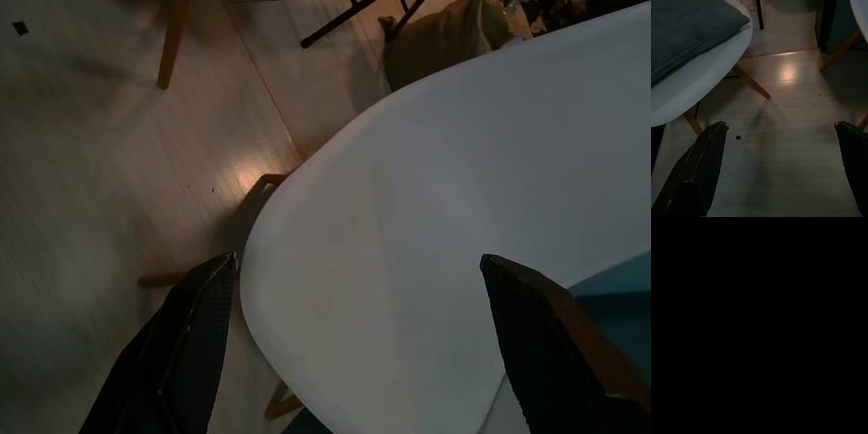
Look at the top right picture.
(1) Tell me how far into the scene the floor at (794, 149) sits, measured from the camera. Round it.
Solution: Approximately 80 centimeters
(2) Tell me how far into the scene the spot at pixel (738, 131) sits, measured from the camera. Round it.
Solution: Approximately 87 centimeters
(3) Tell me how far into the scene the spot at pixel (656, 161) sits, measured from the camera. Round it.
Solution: Approximately 88 centimeters
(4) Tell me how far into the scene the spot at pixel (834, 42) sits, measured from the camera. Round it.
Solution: Approximately 88 centimeters
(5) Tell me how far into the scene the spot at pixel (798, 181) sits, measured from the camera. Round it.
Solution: Approximately 77 centimeters
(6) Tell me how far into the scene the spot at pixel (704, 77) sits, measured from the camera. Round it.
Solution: Approximately 46 centimeters
